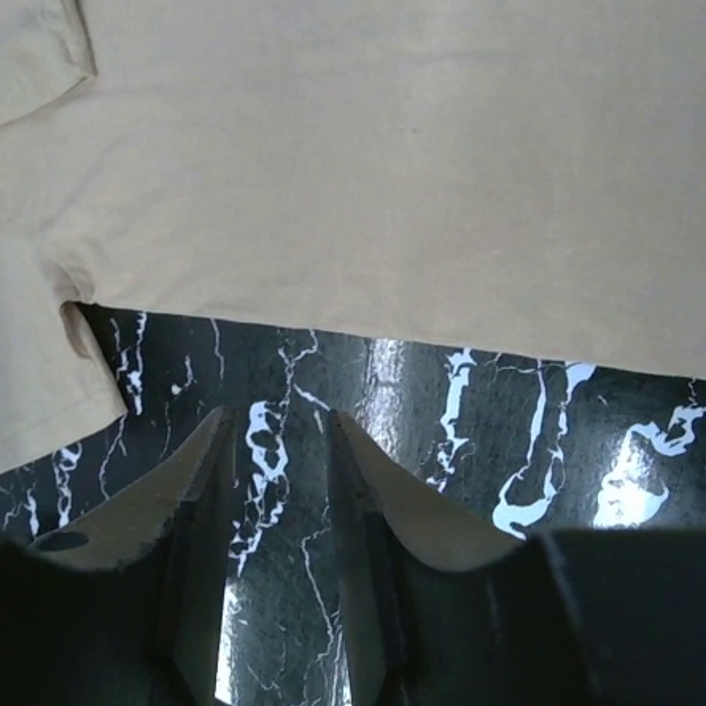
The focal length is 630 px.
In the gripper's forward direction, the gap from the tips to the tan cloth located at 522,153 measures 130 mm.
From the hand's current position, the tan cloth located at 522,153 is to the right.
